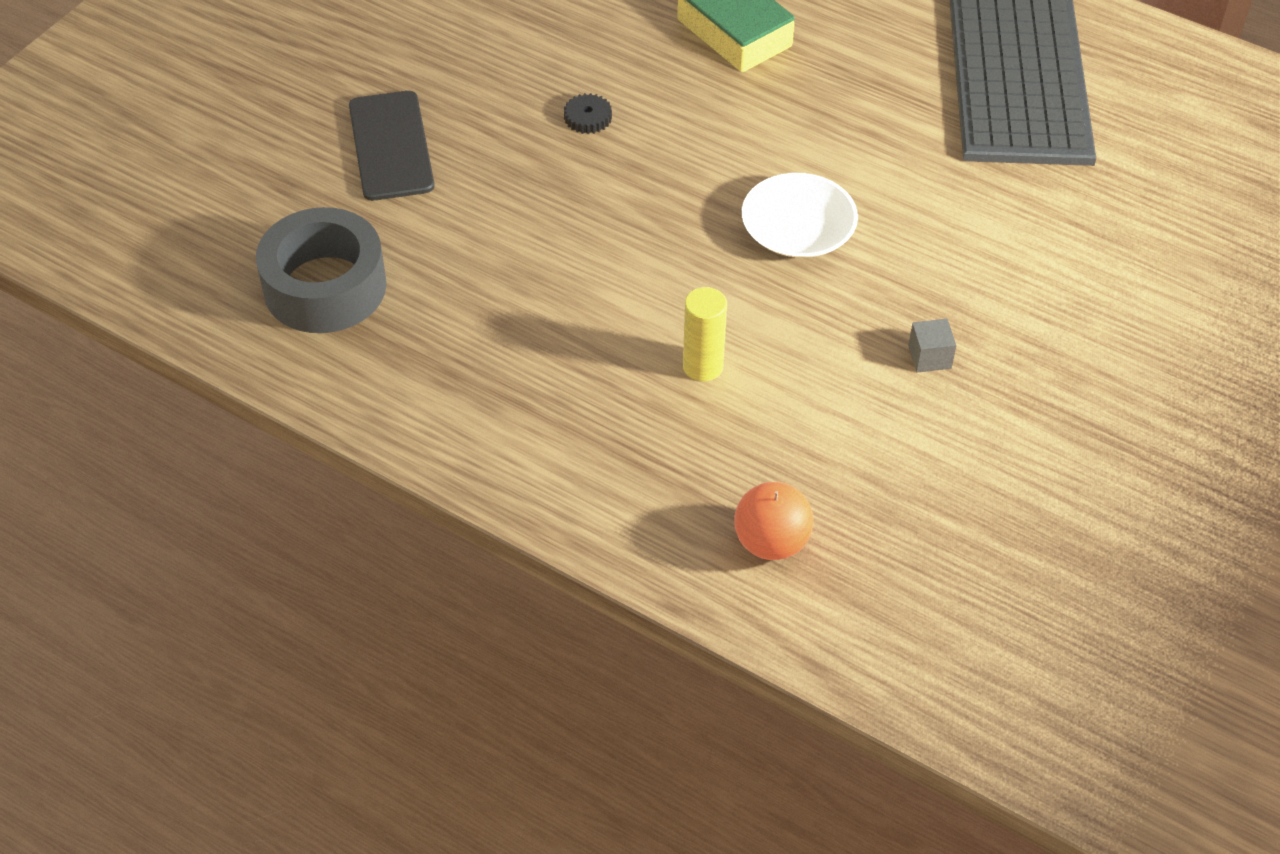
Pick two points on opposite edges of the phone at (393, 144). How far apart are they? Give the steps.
True span ≈ 6.9 cm
Edge pixels: (356, 151), (425, 139)
Span in the image = √((425 - 356)² + (151 - 139)²) = 70 px
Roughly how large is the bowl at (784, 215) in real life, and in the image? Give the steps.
True span ≈ 10.9 cm
Edge pixels: (742, 215), (856, 215)
Span in the image = 856 - 742 = 114 px
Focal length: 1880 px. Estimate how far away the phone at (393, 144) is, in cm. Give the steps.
Depth = focal length · true span / span in the image = 1880 · 6.9 / 70 = 185.3 cm
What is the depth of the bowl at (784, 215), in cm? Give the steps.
Depth = focal length · true span / span in the image = 1880 · 10.9 / 114 = 179.8 cm
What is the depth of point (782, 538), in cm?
153.2
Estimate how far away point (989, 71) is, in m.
1.924
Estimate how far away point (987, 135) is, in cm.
186.6
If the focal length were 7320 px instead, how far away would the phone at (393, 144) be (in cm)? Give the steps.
Depth = focal length · true span / span in the image = 7320 · 6.9 / 70 = 721.5 cm
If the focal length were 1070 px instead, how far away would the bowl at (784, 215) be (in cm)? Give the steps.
Depth = focal length · true span / span in the image = 1070 · 10.9 / 114 = 102.3 cm
